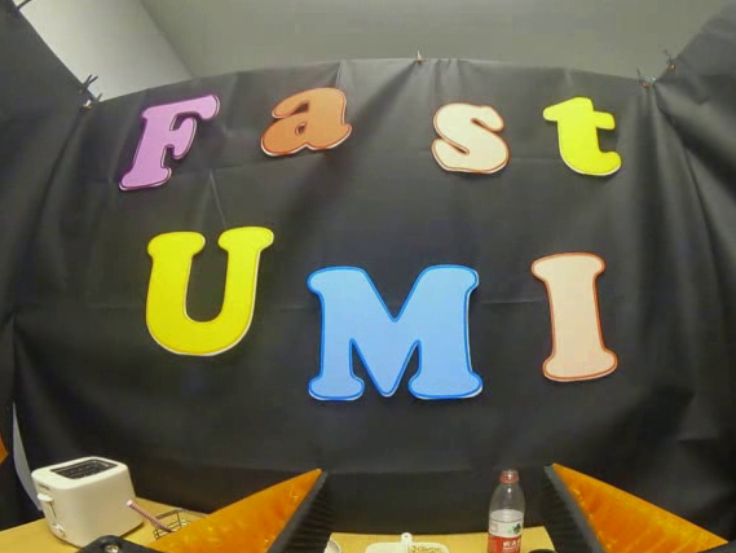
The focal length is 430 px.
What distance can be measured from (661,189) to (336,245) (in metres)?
0.798

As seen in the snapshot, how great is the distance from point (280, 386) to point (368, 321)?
0.241 metres

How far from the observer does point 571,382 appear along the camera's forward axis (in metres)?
0.750

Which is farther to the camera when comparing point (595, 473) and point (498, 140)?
point (498, 140)

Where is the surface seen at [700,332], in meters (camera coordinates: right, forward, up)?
(0.709, 0.680, -0.127)

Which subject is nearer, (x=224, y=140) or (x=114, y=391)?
(x=114, y=391)

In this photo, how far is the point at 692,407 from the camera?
2.165 ft

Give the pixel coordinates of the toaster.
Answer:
(83, 497)

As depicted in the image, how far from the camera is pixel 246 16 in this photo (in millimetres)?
2040

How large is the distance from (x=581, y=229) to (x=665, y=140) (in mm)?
412

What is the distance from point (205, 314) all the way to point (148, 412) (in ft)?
0.999

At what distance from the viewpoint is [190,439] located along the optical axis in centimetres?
81.4

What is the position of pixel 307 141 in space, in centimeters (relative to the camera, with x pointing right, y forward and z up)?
(-16.3, 100.8, 38.7)

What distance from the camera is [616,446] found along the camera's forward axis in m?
0.697

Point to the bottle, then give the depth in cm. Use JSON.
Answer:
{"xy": [505, 519], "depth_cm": 55.1}

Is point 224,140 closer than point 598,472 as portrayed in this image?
No

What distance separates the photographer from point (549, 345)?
779 mm

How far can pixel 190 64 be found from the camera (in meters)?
2.451

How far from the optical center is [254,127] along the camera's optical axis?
104.2 centimetres
